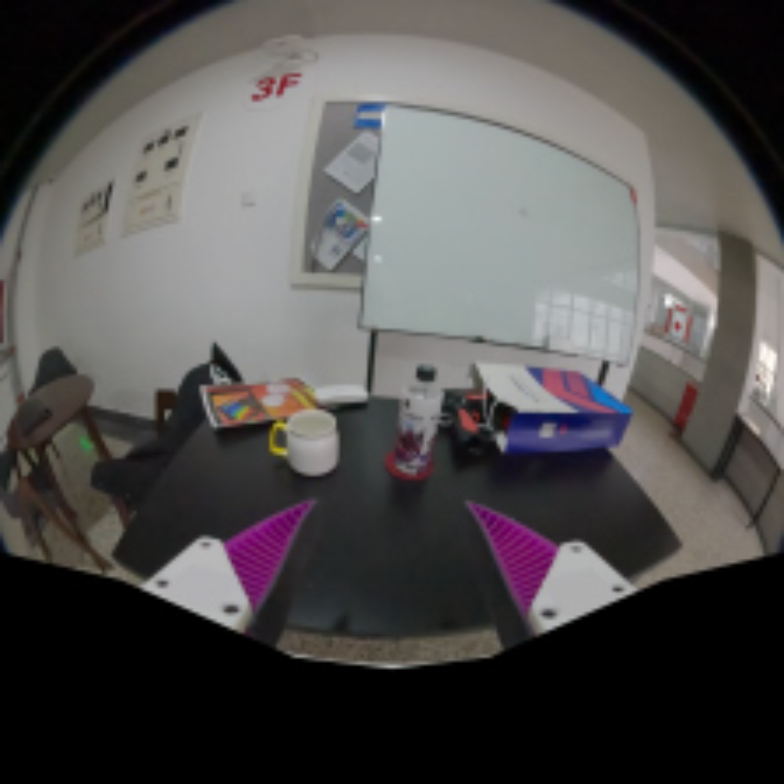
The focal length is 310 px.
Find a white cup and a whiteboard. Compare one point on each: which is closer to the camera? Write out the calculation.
White cup: pixel (313, 446), depth ~ 46.7 cm
Whiteboard: pixel (484, 229), depth ~ 93.0 cm
Comparison: 46.7 < 93.0
Answer: white cup
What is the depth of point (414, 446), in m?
0.498
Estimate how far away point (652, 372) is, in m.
3.456
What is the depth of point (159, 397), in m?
1.017
